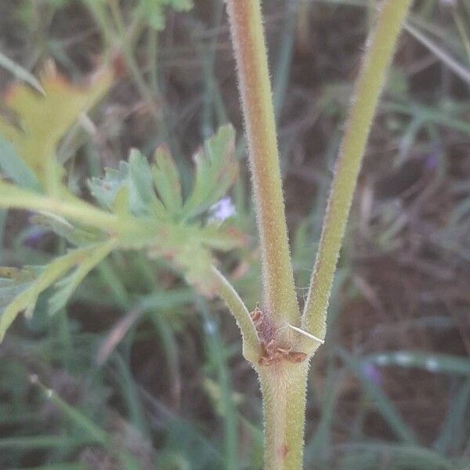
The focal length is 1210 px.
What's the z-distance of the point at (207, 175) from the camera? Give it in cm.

12.6

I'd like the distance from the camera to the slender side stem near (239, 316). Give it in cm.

12.9

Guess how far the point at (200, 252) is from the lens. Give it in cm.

11.2

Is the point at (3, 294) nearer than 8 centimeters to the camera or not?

No.

